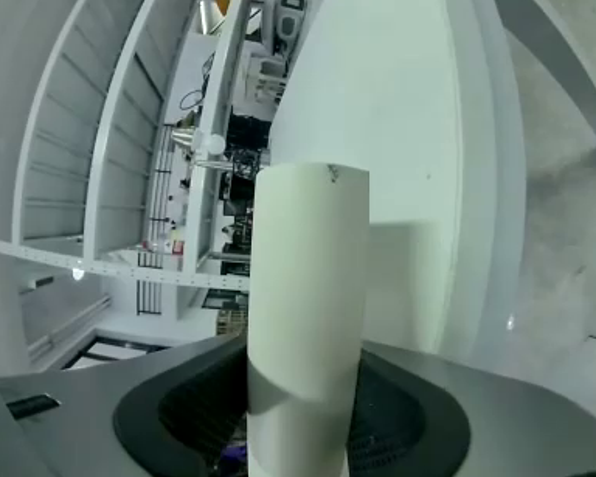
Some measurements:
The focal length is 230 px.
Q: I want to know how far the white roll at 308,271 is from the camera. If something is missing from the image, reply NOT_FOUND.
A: Depth: 8.0 cm.
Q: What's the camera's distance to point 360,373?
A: Looks like 8.6 cm.
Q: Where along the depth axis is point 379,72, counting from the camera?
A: Around 12.1 cm.
